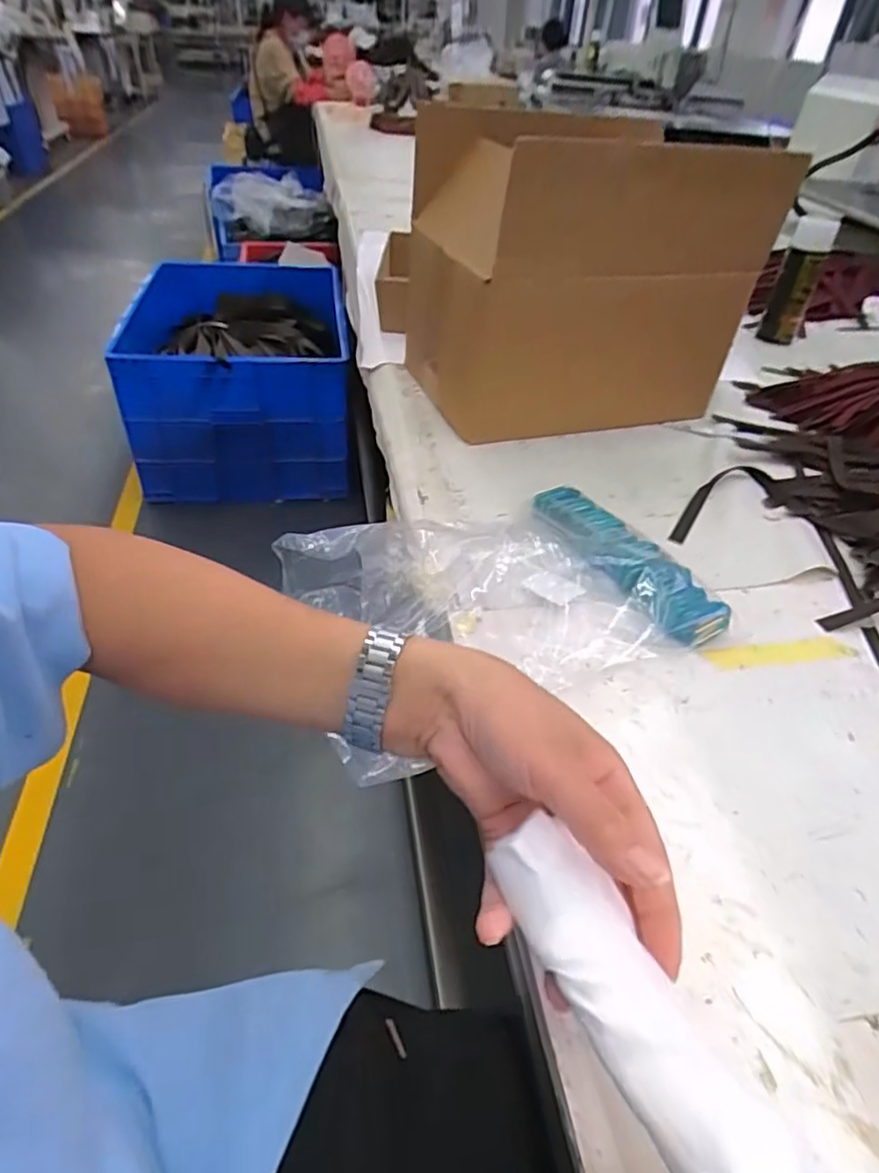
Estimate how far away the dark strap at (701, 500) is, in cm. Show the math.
Edge pixels: (668, 538), (772, 477)
Real size: about 13.7 cm
Size in the image = sqrt((772 - 668)^2 + (538 - 477)^2) = 121 px
Focal length: about 640 px
Depth = focal length * real size / size in the image = 640 * 13.7 / 121 = 72.5 cm
